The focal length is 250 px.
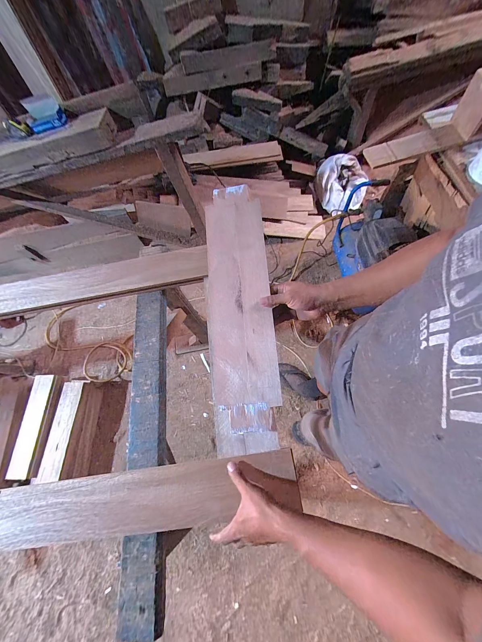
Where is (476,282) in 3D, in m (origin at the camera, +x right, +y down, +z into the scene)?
(0.190, -0.031, 0.198)

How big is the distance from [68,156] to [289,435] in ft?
5.333

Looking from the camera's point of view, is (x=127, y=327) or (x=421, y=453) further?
(x=127, y=327)

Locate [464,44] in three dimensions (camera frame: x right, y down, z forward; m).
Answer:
(1.002, -1.237, 1.102)

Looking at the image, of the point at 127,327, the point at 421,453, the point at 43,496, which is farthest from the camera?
the point at 127,327

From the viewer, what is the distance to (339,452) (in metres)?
0.510

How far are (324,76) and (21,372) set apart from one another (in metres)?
2.283

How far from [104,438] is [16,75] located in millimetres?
1848

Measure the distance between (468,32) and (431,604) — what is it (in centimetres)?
193.2

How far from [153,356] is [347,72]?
1490 mm

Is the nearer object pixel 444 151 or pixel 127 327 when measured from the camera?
pixel 444 151

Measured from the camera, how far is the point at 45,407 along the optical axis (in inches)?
49.51

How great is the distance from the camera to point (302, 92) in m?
1.323

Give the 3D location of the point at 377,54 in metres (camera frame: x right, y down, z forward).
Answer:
(0.598, -1.167, 1.076)

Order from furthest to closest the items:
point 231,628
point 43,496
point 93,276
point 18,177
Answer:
point 18,177 > point 231,628 > point 93,276 > point 43,496

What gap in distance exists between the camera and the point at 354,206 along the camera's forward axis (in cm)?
161.3

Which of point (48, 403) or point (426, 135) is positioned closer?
point (426, 135)

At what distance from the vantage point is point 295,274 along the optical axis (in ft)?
5.067

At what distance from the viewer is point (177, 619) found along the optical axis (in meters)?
1.021

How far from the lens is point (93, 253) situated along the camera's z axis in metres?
1.659

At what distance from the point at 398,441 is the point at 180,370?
130.8 cm

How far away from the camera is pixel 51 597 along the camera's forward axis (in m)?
1.080

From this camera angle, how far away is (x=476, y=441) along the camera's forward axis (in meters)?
0.163
